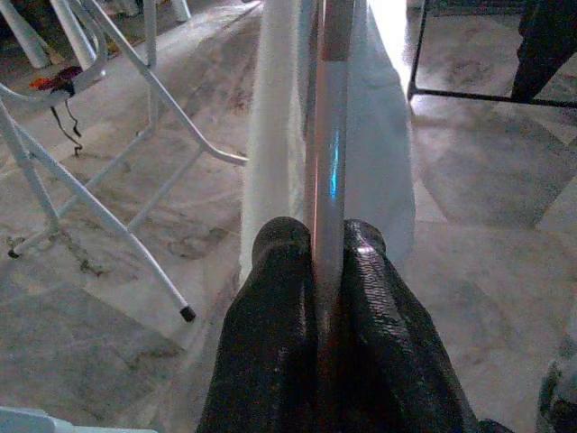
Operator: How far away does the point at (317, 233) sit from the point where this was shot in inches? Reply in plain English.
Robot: It's roughly 2.9 inches from the lens.
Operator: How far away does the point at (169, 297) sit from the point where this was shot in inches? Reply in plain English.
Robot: It's roughly 33.9 inches from the lens.
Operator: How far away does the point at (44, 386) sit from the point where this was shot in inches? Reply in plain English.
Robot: It's roughly 30.1 inches from the lens.
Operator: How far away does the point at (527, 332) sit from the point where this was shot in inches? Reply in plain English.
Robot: It's roughly 28.6 inches from the lens.
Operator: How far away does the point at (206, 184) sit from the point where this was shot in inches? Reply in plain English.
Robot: It's roughly 43.2 inches from the lens.
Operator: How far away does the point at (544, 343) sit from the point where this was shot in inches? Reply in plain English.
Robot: It's roughly 27.8 inches from the lens.
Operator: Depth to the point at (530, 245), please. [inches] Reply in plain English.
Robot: The point at (530, 245) sits about 33.7 inches away.
